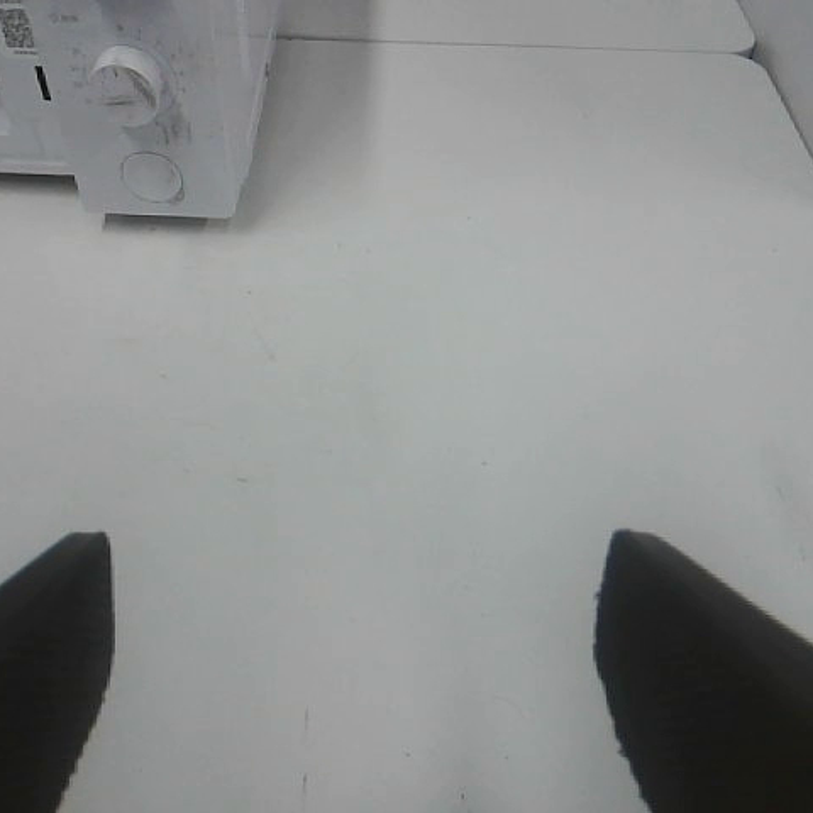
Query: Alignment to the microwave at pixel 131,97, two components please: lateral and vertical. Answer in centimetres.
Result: Left by 11.0 centimeters; up by 5.0 centimeters.
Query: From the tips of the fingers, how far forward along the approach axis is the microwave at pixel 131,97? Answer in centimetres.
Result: 36.1 centimeters.
